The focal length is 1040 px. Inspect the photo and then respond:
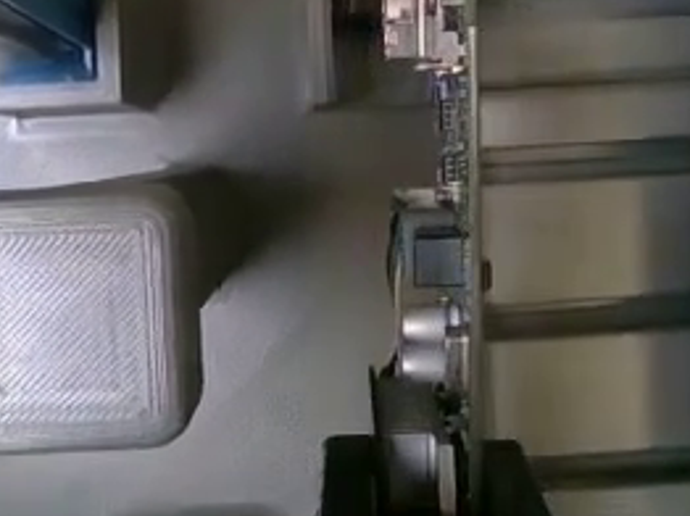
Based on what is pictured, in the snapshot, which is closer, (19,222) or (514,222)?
(19,222)

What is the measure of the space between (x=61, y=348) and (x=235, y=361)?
142mm

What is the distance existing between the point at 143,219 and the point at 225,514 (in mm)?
158

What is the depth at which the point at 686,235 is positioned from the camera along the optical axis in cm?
26.3

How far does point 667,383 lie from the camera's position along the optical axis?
0.875 ft

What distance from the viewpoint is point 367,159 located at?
25.3 centimetres

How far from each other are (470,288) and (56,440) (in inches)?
2.28

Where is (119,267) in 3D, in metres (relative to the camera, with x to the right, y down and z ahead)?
(-0.025, 0.001, 0.114)

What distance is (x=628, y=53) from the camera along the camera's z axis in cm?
25.8

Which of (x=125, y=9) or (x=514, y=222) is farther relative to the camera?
(x=514, y=222)

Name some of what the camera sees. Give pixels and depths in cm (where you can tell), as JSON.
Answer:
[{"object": "gpu", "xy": [446, 206]}, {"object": "gray tray", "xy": [267, 375], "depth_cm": 25.6}]

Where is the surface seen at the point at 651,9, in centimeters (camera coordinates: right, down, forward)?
(7.8, -6.3, 25.7)

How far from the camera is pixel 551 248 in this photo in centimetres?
26.3

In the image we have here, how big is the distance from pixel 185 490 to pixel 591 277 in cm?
11.3

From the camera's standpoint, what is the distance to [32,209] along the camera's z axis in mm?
114

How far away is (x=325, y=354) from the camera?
257 mm

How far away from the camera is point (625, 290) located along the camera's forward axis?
0.867ft

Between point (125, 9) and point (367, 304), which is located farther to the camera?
point (367, 304)
